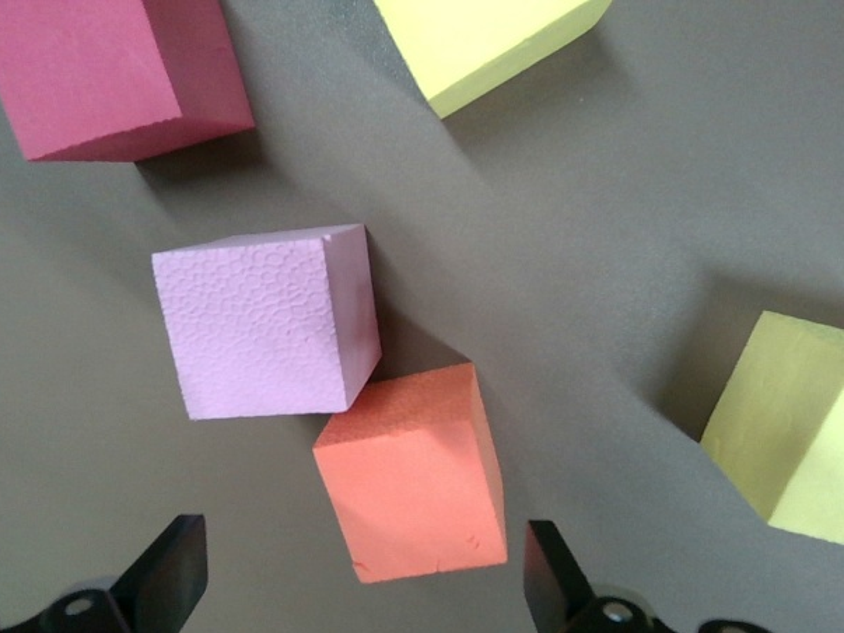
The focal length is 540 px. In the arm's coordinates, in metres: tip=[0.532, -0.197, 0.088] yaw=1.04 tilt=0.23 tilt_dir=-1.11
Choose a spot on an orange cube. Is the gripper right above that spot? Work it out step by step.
Orange cube: at (416, 472)
Going straight down, the gripper lands at: (383, 487)
Gap right in the image ≈ 0.012 m
Gap up in the image ≈ 0.007 m
Image right, in the arm's axes = (cos(yaw), sin(yaw)) = (cos(1.04), sin(1.04)) = (0.506, 0.862)
Image up, in the arm's axes = (-sin(yaw), cos(yaw)) = (-0.862, 0.506)
Move = gap right * image right + gap up * image up = 0.012 * (0.506, 0.862) + 0.007 * (-0.862, 0.506) = (0.000, 0.014) m
Goal = tip + move = (0.532, -0.197) + (0.000, 0.014) = (0.532, -0.183) m
Distance to move = sqrt(0.000^2 + 0.014^2) = 0.014 m
Lined up (within 0.02 m)? 0.014 < 0.02, so yes
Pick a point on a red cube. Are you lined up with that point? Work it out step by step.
Red cube: at (102, 72)
Going straight down, the gripper lands at: (383, 487)
Gap right in the image ≈ -0.084 m
Gap up in the image ≈ 0.142 m
Image right, in the arm's axes = (cos(yaw), sin(yaw)) = (cos(1.04), sin(1.04)) = (0.506, 0.862)
Image up, in the arm's axes = (-sin(yaw), cos(yaw)) = (-0.862, 0.506)
Move = gap right * image right + gap up * image up = -0.084 * (0.506, 0.862) + 0.142 * (-0.862, 0.506) = (-0.165, -0.001) m
Goal = tip + move = (0.532, -0.197) + (-0.165, -0.001) = (0.367, -0.198) m
Distance to move = sqrt((-0.165)^2 + (-0.001)^2) = 0.165 m
Lined up (within 0.02 m)? 0.165 >= 0.02, so no
